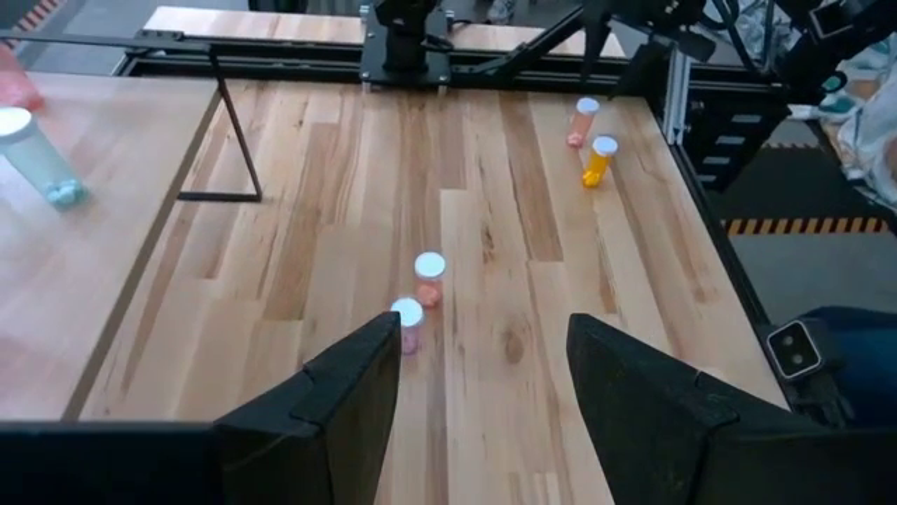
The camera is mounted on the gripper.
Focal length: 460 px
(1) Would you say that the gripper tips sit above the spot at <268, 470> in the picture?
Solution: Yes
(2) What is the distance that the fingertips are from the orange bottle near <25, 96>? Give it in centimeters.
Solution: 43.9 cm
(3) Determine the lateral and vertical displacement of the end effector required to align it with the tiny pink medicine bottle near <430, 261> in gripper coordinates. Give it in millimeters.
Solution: Left by 29 mm, down by 86 mm
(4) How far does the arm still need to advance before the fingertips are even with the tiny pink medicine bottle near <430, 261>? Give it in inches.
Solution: 11.0 in
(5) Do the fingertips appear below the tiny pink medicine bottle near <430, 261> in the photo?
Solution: Yes
